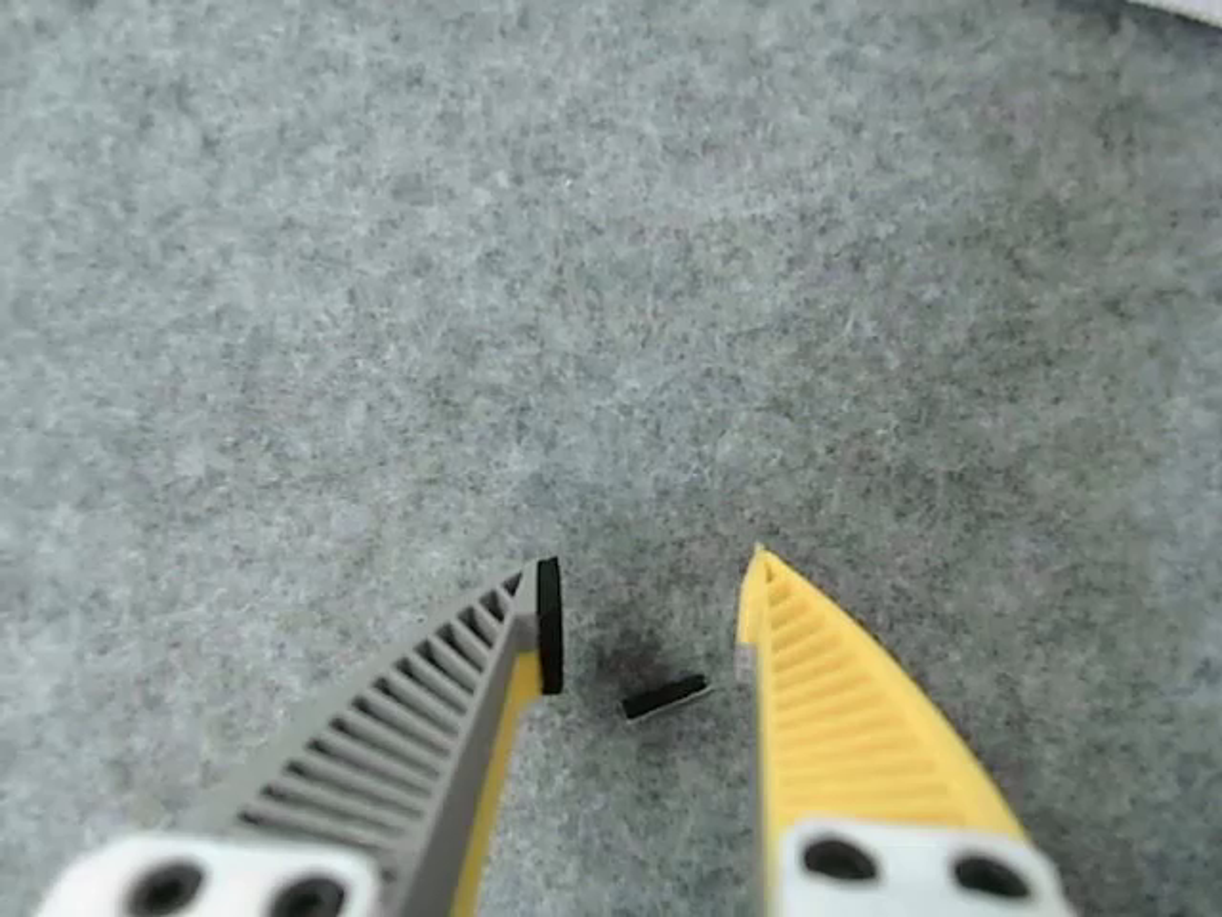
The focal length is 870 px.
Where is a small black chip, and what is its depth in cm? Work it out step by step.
Location: (665, 700)
Edges: (625, 711), (708, 682)
Size in the image = sqrt((708 - 625)^2 + (711 - 682)^2) = 88 px
Actual size ≈ 1.3 cm
Distance from the camera = focal length * actual size / size in the image = 870 * 1.3 / 88 = 12.9 cm
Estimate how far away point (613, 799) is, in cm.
13.1
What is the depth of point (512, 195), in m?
0.141
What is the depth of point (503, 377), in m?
0.139
